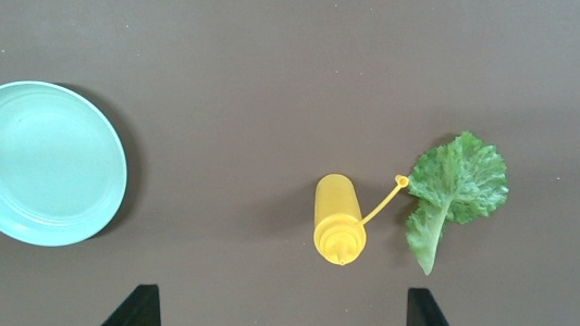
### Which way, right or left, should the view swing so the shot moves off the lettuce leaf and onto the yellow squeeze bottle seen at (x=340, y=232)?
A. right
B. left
B. left

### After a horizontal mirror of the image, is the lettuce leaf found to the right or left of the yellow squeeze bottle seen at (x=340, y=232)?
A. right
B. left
B. left

